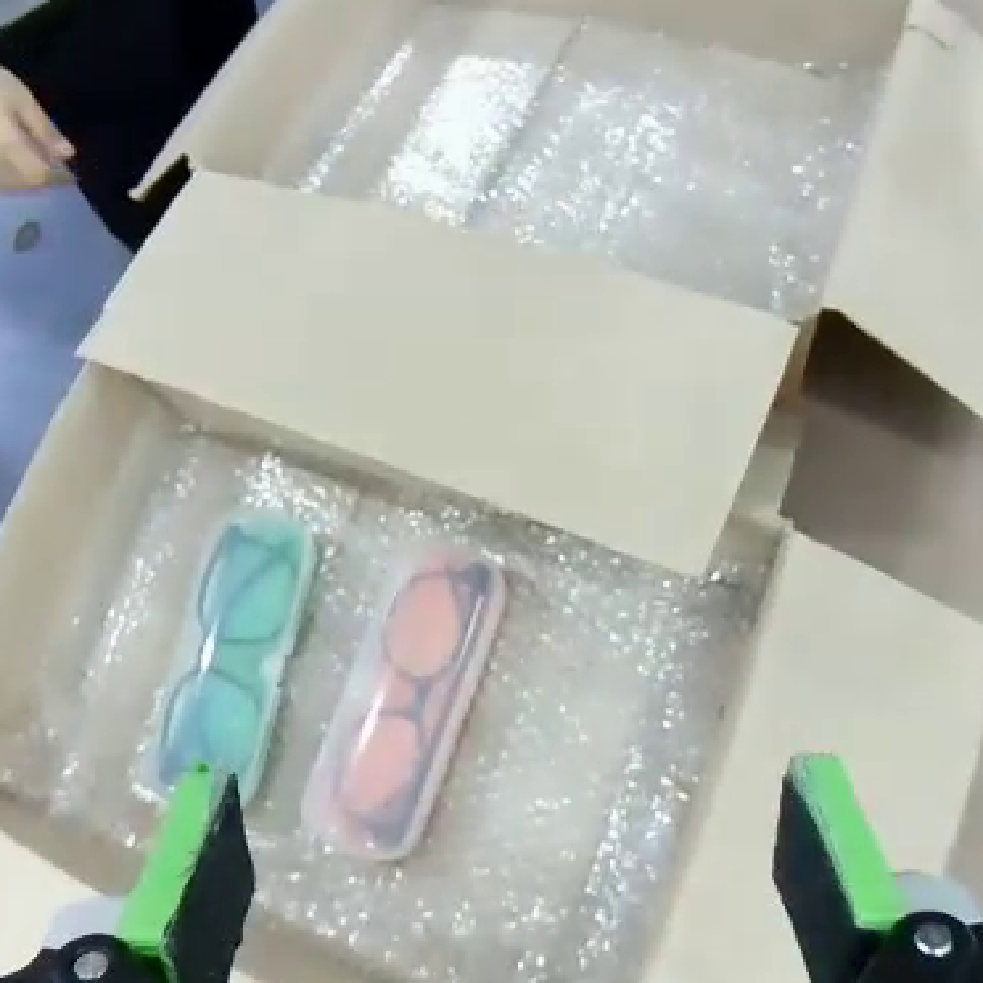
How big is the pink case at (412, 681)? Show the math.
Actual size ≈ 16.9 cm
Opposite edges: (349, 851), (462, 549)
Size in the image = √((462 − 349)² + (851 − 549)²) = 322 px
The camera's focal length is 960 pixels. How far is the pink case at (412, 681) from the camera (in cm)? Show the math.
Distance = focal length × actual size ÷ size in the image = 960 × 16.9 ÷ 322 = 50.4 cm
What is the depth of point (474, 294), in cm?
45.8
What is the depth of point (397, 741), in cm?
48.4
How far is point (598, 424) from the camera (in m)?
0.436
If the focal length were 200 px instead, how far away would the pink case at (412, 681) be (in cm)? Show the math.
Distance = focal length × actual size ÷ size in the image = 200 × 16.9 ÷ 322 = 10.5 cm
